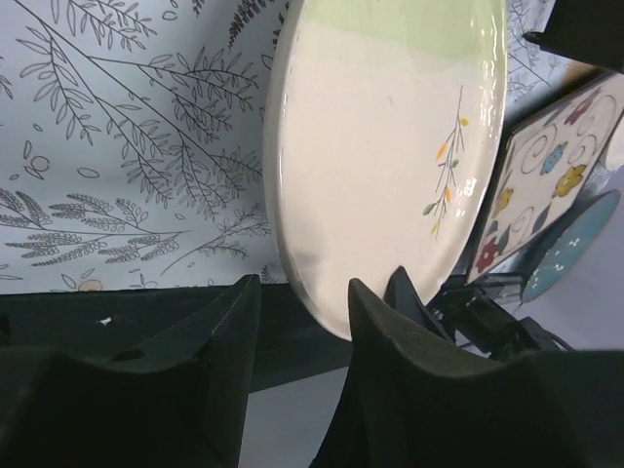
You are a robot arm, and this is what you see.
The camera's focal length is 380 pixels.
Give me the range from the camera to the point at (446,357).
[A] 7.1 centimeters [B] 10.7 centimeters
A
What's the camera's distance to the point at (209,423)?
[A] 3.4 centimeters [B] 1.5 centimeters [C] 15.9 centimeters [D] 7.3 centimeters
D
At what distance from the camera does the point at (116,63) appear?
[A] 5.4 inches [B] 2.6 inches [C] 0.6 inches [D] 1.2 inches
A
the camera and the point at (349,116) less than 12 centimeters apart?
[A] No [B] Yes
A
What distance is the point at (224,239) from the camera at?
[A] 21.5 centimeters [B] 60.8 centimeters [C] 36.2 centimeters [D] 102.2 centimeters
A
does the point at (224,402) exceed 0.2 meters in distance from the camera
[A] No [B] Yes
A
